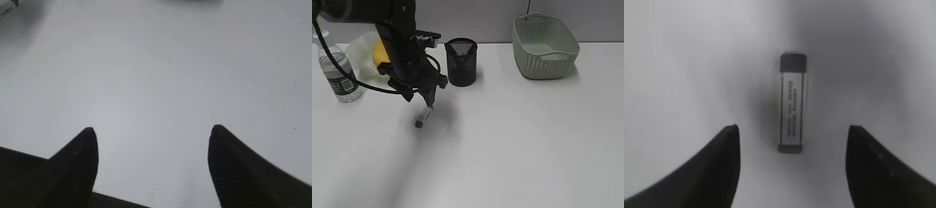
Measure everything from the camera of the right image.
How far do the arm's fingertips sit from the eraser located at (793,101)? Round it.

Approximately 5 centimeters

